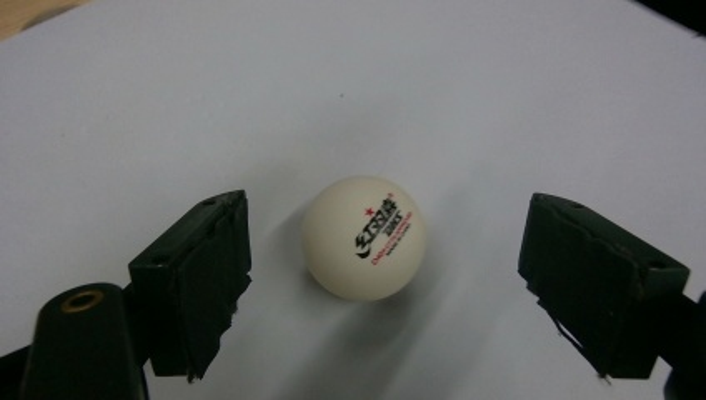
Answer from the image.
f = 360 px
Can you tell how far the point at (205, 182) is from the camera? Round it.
Along the camera's viewing axis, the point at (205, 182) is 6 in out.
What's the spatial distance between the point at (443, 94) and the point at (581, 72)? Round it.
The distance from the point at (443, 94) to the point at (581, 72) is 3 in.
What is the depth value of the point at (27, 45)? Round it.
Looking through the camera, the point at (27, 45) is about 6 in away.
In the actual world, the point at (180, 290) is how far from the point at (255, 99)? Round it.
The distance of the point at (180, 290) from the point at (255, 99) is about 5 in.
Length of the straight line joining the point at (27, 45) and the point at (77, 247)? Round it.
The point at (27, 45) and the point at (77, 247) are 4 in apart.
